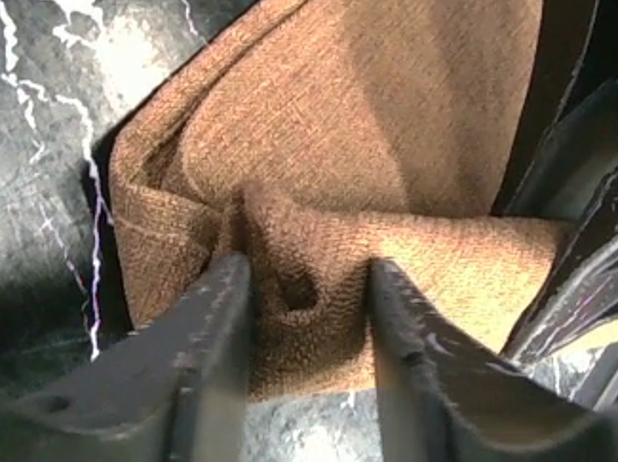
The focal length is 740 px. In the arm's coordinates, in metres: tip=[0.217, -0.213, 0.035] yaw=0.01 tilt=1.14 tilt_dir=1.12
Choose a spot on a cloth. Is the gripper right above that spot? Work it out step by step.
Cloth: pixel (337, 135)
Going straight down, the gripper lands at: (316, 277)
Error right in the image: about 0.030 m
Error up in the image: about 0.034 m
Image right, in the arm's axes = (cos(yaw), sin(yaw)) = (cos(0.01), sin(0.01)) = (1.000, 0.010)
Image up, in the arm's axes = (-sin(yaw), cos(yaw)) = (-0.010, 1.000)
Move = error right * image right + error up * image up = 0.030 * (1.000, 0.010) + 0.034 * (-0.010, 1.000) = (0.030, 0.034) m
New position = tip + move = (0.217, -0.213) + (0.030, 0.034) = (0.247, -0.179) m
Length of the move = sqrt(0.030^2 + 0.034^2) = 0.045 m
Lined up (within 0.02 m)? 0.045 >= 0.02, so no
